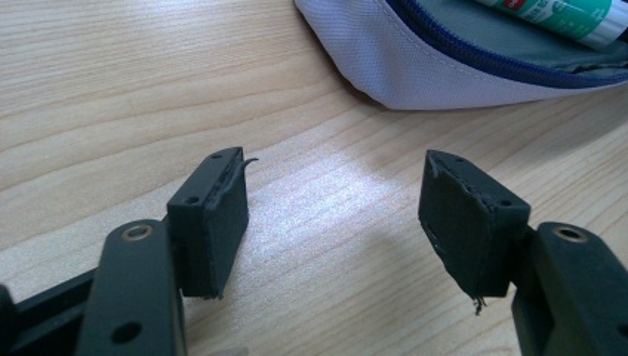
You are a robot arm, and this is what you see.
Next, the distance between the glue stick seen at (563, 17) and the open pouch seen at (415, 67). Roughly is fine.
138 millimetres.
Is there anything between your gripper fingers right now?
No, they're open and empty.
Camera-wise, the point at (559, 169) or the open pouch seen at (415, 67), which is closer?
The open pouch seen at (415, 67).
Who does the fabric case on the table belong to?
I can't tell who owns it from the photo.
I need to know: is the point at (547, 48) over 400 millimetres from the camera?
No.
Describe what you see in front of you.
I see a light wood-grain surface with a pale lavender zippered pouch near the top right, lying open with a green, red and white tube in it. My two black gripper fingers are in the foreground, and their pads look worn at the edges.
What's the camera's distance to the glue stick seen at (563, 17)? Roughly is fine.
183 millimetres.
